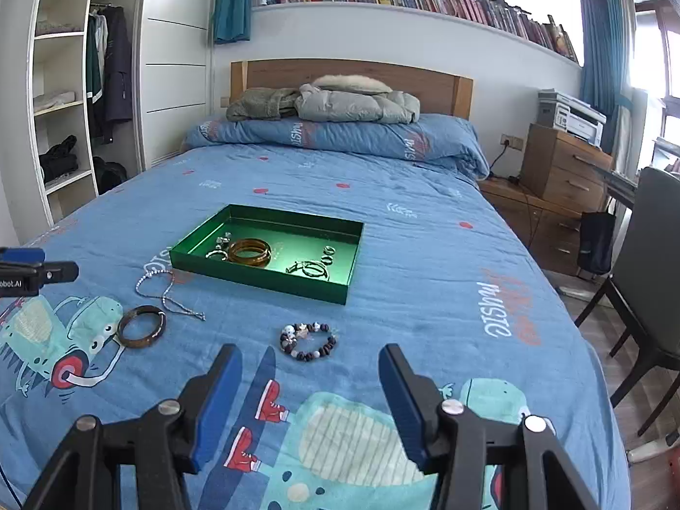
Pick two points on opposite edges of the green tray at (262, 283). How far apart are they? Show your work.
Physical size ≈ 31.1 cm
Edges: (192, 230), (355, 264)
Apparent size = sqrt((355 - 192)^2 + (264 - 230)^2) = 167 px
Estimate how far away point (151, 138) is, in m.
1.466
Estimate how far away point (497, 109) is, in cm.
143.7
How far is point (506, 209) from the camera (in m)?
1.389
